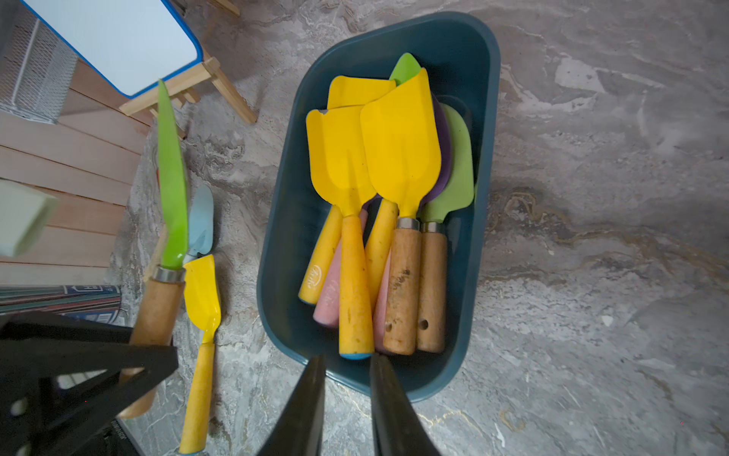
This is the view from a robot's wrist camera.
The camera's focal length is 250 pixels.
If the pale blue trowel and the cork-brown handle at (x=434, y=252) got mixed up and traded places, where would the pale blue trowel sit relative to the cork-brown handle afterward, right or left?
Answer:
right
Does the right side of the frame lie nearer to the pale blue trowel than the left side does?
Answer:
no
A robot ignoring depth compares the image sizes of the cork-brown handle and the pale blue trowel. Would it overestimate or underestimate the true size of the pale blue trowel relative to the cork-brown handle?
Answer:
underestimate
